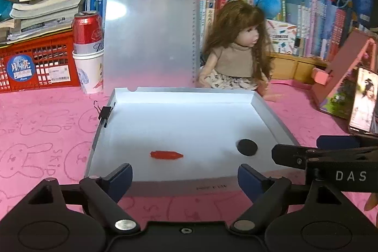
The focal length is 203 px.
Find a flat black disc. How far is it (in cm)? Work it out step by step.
Position in the image: (246, 147)
Edge pixels: (236, 142), (256, 152)
Apparent size = √((256 − 236)² + (152 − 142)²) = 22 px
Real size ≈ 3.6 cm
Distance = focal length × real size / apparent size = 203 × 3.6 / 22 = 33.2 cm
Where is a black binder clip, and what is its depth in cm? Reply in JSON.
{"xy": [104, 115], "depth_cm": 30.3}
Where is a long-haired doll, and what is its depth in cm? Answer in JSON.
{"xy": [237, 55], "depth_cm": 45.0}
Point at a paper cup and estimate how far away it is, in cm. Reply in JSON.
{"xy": [88, 74], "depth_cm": 39.9}
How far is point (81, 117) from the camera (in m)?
0.347
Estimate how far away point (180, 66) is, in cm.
45.8
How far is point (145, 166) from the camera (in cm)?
26.5
